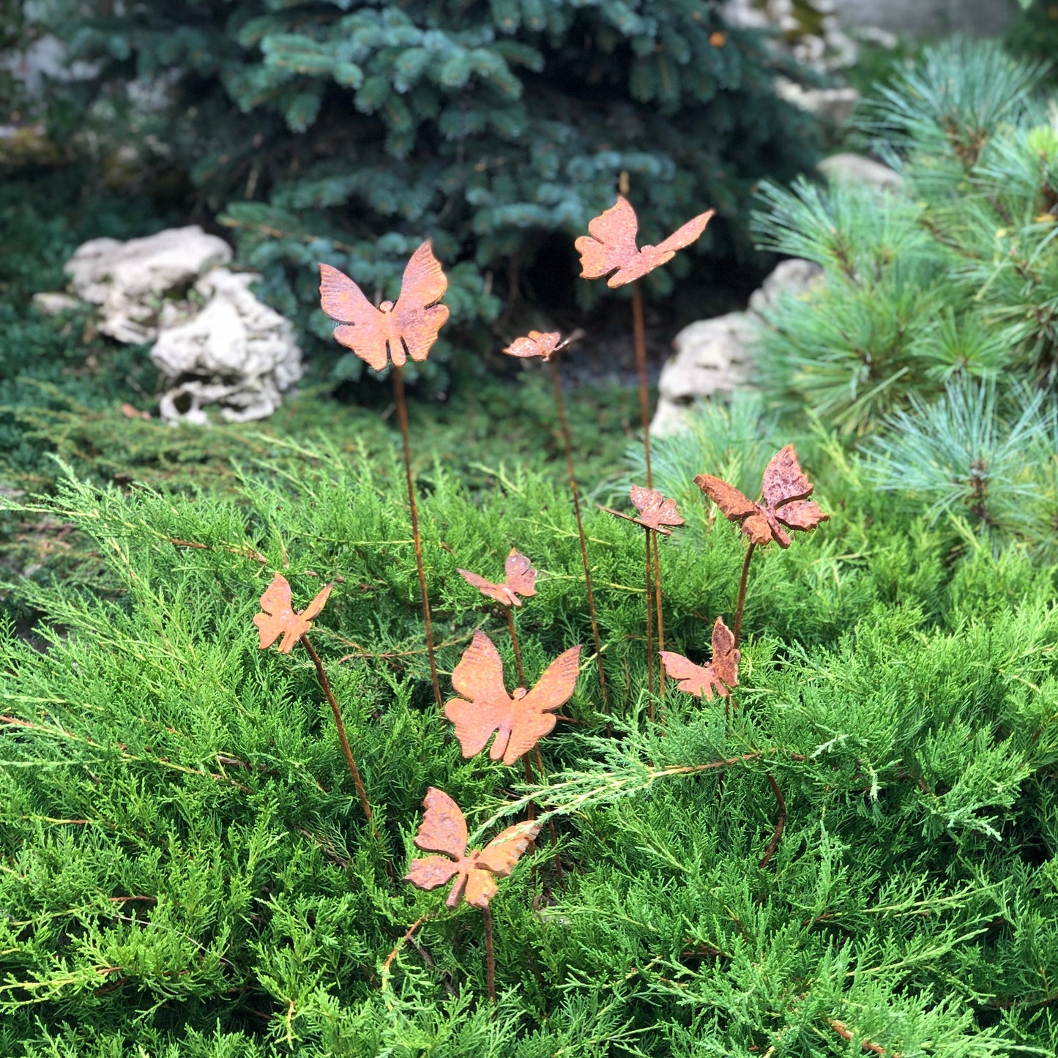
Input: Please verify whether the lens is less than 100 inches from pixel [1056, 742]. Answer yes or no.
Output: yes
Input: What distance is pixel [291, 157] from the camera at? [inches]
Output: 111.7
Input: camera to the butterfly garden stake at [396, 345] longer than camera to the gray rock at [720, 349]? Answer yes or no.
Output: no
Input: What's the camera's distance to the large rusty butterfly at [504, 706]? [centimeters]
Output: 117.7
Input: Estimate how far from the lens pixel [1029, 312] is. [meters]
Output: 1.961
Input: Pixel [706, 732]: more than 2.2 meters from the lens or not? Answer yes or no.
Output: no
